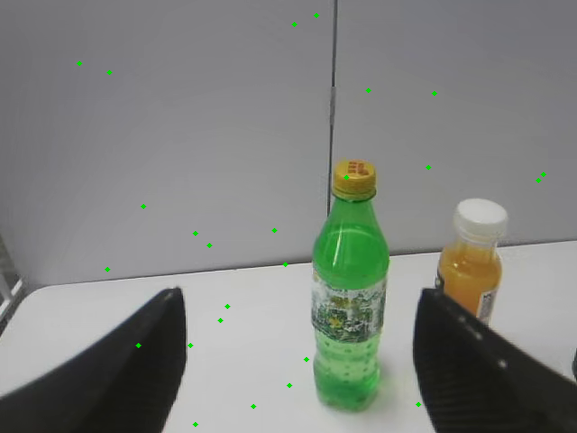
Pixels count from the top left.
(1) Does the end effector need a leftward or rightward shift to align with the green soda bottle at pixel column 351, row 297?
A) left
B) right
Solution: B) right
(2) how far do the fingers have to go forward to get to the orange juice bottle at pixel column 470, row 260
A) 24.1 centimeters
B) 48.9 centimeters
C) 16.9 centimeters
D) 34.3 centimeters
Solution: A) 24.1 centimeters
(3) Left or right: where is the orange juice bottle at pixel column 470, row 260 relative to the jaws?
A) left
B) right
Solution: B) right
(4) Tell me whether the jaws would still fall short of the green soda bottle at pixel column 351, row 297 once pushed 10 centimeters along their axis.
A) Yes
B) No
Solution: A) Yes
